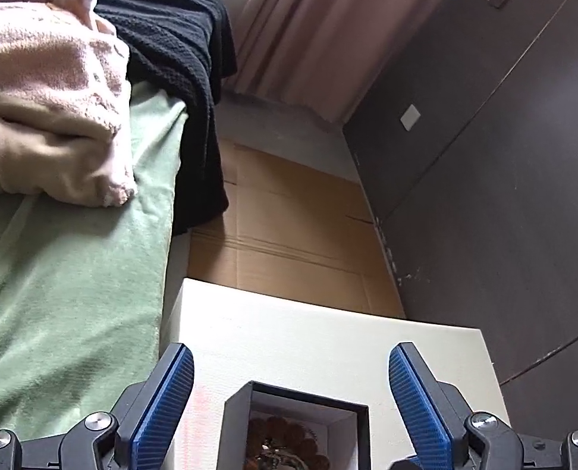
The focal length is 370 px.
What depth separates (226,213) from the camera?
3.501 feet

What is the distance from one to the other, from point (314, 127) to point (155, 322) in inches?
59.89

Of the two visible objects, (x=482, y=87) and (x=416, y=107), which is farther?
(x=416, y=107)

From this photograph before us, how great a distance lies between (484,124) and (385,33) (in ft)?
2.121

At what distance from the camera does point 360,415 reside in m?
0.261

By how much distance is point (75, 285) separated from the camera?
0.909ft

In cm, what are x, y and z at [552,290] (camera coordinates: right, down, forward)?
(60.5, 12.0, 67.4)

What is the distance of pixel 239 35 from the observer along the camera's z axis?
1300mm

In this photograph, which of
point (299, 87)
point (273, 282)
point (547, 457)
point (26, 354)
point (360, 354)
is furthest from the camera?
point (299, 87)

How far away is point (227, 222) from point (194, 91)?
519 mm

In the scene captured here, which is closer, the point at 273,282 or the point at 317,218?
the point at 273,282

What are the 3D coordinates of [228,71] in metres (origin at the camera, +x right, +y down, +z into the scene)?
(-0.197, -0.534, 1.096)

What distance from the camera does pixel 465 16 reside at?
109.3cm

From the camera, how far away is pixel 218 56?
38.54 inches

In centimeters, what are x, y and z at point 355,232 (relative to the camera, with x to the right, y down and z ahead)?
(23.5, -0.8, 128.5)

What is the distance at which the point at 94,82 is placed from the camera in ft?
1.160

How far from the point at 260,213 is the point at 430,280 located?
1.845 ft

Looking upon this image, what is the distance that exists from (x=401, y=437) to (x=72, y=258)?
36.5 centimetres

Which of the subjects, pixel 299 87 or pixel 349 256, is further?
pixel 299 87

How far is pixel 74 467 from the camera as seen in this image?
0.181 ft

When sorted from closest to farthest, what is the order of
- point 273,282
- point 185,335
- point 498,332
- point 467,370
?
point 185,335, point 467,370, point 498,332, point 273,282

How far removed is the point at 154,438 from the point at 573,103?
1.051m

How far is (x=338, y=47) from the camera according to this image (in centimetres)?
139.9
